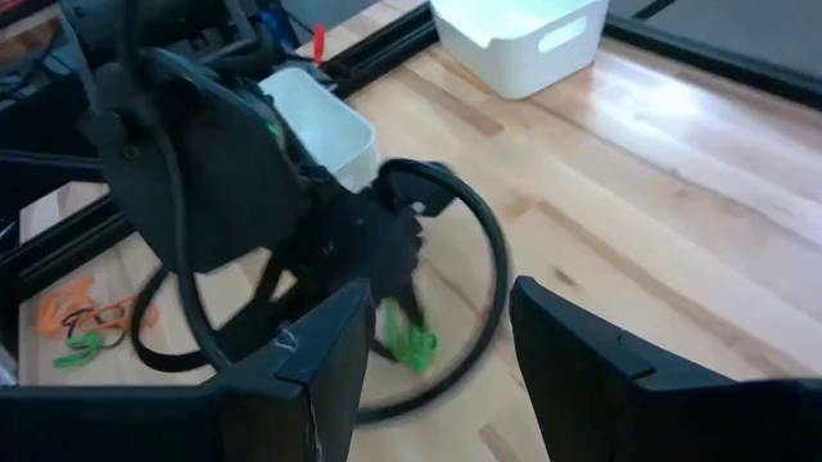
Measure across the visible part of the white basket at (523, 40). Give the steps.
True size ~ 18.1 cm
Edges: (446, 49), (595, 49)
Size in pixels = 595 - 446 = 149 px
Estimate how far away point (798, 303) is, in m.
0.280
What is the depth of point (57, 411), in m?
0.034
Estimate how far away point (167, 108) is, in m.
0.140
